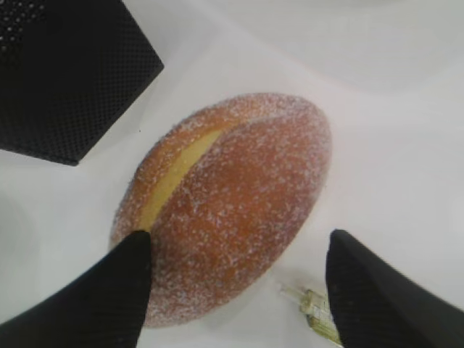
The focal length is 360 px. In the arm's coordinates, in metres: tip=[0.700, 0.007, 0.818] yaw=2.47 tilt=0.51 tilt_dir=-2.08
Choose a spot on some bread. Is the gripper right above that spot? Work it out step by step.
Bread: at (233, 211)
Where the gripper would land: (239, 256)
Error right in the picture ≈ -0.001 m
Error up in the picture ≈ 0.014 m
Picture right, in the arm's axes = (cos(yaw), sin(yaw)) = (cos(2.47), sin(2.47)) = (-0.783, 0.622)
Picture up, in the arm's axes = (-sin(yaw), cos(yaw)) = (-0.622, -0.783)
Move = error right · picture right + error up · picture up = -0.001 · (-0.783, 0.622) + 0.014 · (-0.622, -0.783) = (-0.008, -0.012) m
New position = tip + move = (0.700, 0.007) + (-0.008, -0.012) = (0.692, -0.005) m
Length of the move = √((-0.008)² + (-0.012)²) = 0.014 m
Lined up (within 0.02 m)? 0.014 < 0.02, so yes
